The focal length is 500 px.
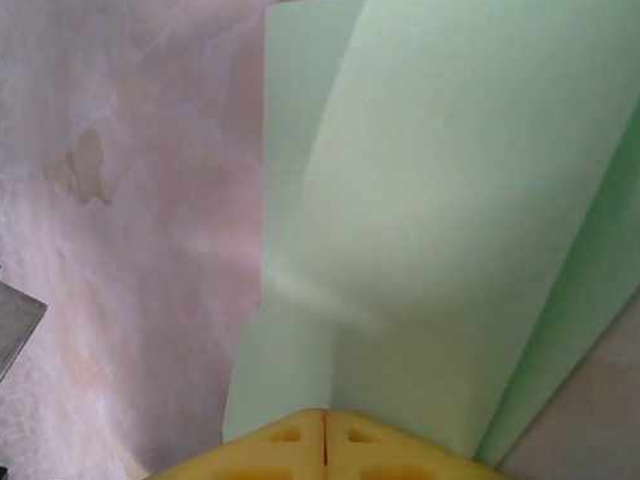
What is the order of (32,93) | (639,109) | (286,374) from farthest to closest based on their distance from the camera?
1. (32,93)
2. (286,374)
3. (639,109)

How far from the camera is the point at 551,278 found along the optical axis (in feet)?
0.20

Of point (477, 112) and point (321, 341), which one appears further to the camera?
point (321, 341)

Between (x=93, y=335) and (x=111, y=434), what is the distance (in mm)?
40

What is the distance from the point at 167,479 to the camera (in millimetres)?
67

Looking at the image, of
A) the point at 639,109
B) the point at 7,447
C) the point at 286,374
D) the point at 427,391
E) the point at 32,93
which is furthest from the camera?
the point at 7,447

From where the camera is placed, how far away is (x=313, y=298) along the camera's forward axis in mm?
91

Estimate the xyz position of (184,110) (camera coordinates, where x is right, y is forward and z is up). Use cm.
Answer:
(-3.3, 12.4, 3.2)

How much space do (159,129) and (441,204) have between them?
9.1 centimetres

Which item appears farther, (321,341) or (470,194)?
(321,341)

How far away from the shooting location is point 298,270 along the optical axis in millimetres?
94

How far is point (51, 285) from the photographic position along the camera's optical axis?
0.24 m

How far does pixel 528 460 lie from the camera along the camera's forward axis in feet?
0.22

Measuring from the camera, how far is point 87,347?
0.21 m

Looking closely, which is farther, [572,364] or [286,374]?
[286,374]

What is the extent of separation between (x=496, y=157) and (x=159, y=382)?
131 mm

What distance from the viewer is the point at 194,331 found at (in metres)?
0.14

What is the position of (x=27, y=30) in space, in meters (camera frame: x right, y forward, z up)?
(-0.125, 0.214, 0.090)

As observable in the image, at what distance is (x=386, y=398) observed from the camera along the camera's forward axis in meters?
0.08

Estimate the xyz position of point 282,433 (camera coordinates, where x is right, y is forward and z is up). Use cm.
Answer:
(-0.6, 8.1, -3.1)

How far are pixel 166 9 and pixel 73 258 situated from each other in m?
0.12

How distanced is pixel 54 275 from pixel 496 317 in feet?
0.72
